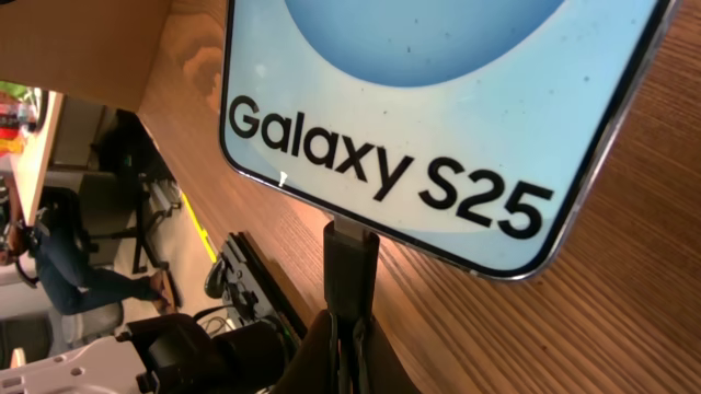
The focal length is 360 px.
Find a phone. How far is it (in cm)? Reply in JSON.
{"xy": [424, 114], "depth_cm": 5.7}
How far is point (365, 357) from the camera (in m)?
0.07
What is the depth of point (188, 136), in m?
0.54
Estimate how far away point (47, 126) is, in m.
1.46
